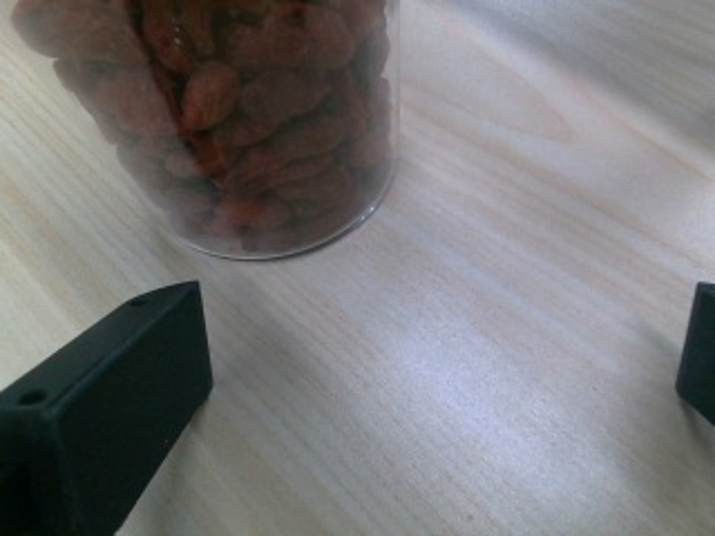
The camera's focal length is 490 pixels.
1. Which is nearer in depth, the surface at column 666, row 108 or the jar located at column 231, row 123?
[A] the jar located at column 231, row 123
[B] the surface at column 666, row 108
[A]
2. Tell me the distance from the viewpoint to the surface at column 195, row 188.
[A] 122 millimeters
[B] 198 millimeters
[A]
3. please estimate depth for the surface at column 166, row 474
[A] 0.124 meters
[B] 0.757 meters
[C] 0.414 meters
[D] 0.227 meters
[A]
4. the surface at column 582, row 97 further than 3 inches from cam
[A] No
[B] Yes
[B]
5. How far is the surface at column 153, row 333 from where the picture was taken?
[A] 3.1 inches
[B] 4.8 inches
[A]
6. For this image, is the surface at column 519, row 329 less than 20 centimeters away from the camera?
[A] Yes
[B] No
[A]
